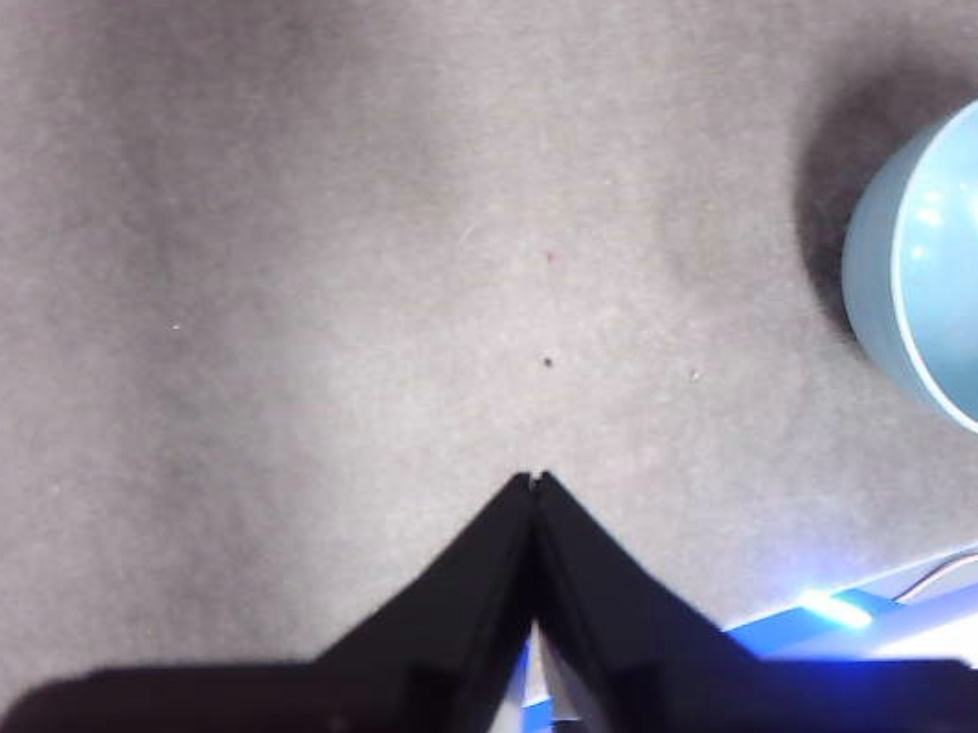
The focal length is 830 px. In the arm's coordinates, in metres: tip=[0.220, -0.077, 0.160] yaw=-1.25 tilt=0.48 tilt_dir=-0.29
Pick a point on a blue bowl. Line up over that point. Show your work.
Blue bowl: at (973, 265)
Spot straight below the gripper: (400, 437)
Error right in the image ≈ 0.229 m
Error up in the image ≈ 0.061 m
Image right, in the arm's axes = (cos(yaw), sin(yaw)) = (cos(-1.25), sin(-1.25)) = (0.315, -0.949)
Image up, in the arm's axes = (-sin(yaw), cos(yaw)) = (0.949, 0.315)
Move = error right × image right + error up × image up = 0.229 × (0.315, -0.949) + 0.061 × (0.949, 0.315) = (0.130, -0.198) m
New position = tip + move = (0.220, -0.077) + (0.130, -0.198) = (0.350, -0.275) m
Distance to move = √(0.130² + (-0.198)²) = 0.237 m
Already lined up (within 0.02 m)? 0.237 ≥ 0.02, so no
